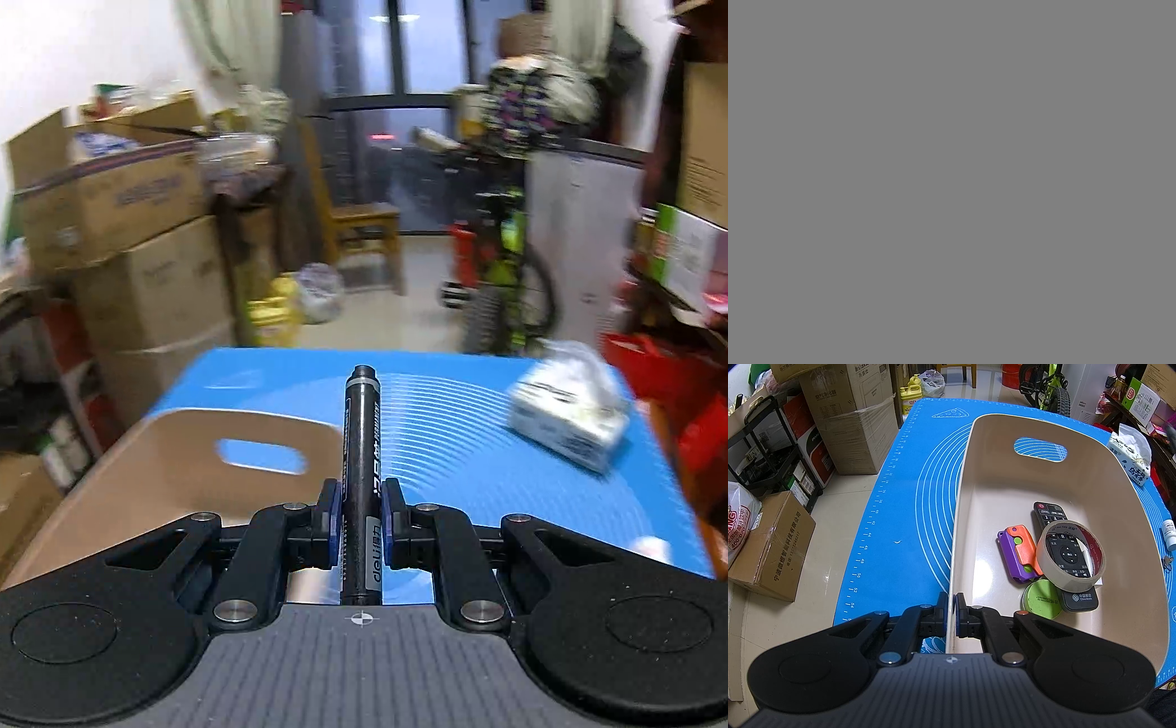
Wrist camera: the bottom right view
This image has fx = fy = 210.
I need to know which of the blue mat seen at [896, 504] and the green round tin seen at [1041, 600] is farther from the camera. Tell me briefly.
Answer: I think the blue mat.
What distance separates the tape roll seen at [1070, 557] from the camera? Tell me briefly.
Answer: Looks like 21.0 cm.
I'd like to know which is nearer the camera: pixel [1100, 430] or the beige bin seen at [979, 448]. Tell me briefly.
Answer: That would be the beige bin seen at [979, 448].
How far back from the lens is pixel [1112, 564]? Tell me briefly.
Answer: It's roughly 20.8 cm from the lens.
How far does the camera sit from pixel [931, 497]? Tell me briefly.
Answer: It's roughly 30.1 cm from the lens.
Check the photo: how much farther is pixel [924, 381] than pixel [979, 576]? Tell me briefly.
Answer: I'd say 101.5 cm.
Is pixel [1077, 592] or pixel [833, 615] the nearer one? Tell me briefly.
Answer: Going with pixel [1077, 592].
